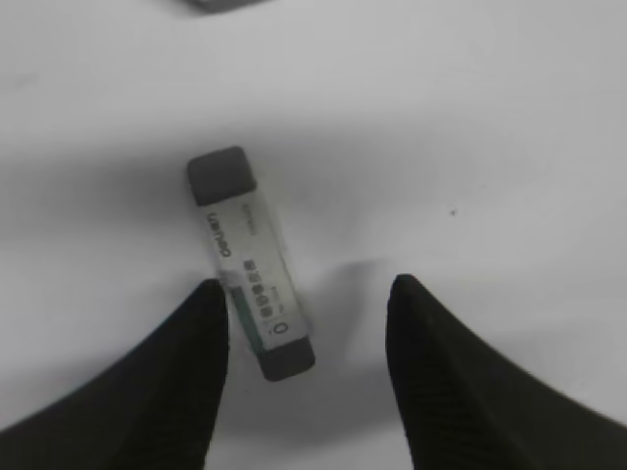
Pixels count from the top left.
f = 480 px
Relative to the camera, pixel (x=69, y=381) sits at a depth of 12.8 centimeters.
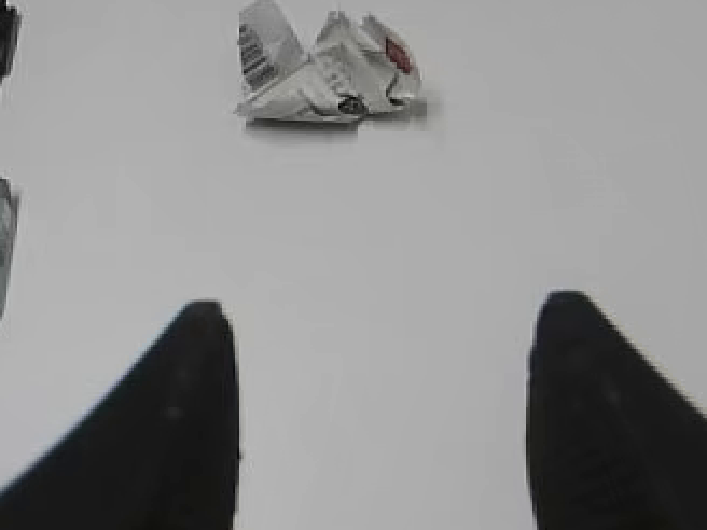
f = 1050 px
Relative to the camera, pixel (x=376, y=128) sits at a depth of 41.0 centimeters.
